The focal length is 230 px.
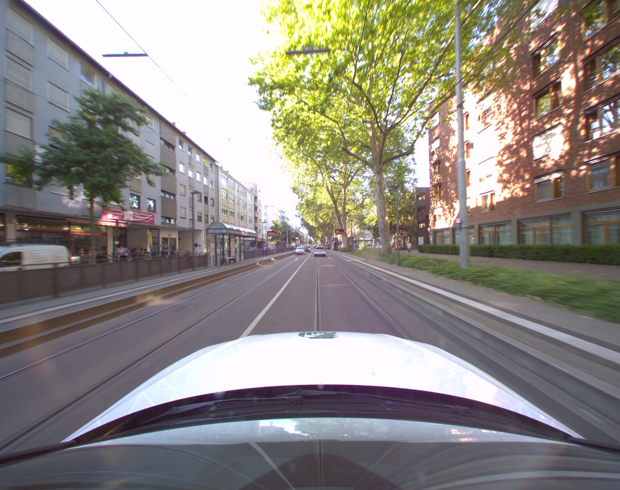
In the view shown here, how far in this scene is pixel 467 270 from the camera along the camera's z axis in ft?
24.5

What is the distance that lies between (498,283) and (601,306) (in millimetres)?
2299

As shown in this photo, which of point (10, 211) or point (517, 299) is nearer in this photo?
point (517, 299)

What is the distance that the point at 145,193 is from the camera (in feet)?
72.8

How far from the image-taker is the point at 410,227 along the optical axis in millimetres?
47395

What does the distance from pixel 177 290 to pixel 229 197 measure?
3837 cm

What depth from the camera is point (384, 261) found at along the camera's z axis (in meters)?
16.4

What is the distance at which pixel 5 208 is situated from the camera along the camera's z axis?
436 inches

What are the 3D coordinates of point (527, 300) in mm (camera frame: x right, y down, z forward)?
(4449, 1164, 4840)

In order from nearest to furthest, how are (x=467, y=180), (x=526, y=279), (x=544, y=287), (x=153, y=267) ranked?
(x=544, y=287), (x=526, y=279), (x=467, y=180), (x=153, y=267)

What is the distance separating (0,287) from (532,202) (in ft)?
88.7

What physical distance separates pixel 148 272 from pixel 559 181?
82.7 feet

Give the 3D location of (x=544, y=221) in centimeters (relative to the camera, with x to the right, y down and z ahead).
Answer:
(1706, -164, 1720)

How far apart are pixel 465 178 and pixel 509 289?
4.25 meters

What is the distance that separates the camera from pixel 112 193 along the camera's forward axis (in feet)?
44.1

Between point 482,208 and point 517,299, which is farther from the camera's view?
point 482,208

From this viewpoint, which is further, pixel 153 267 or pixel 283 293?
pixel 153 267

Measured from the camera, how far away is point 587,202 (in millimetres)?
14000

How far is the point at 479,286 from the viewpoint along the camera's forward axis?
649cm

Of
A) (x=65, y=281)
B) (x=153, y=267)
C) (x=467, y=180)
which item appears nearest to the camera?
(x=65, y=281)

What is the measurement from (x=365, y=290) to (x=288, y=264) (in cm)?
1228

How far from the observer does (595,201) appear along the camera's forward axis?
13.6 meters

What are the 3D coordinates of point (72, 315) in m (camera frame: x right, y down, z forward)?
(-4.72, 1.39, 4.53)
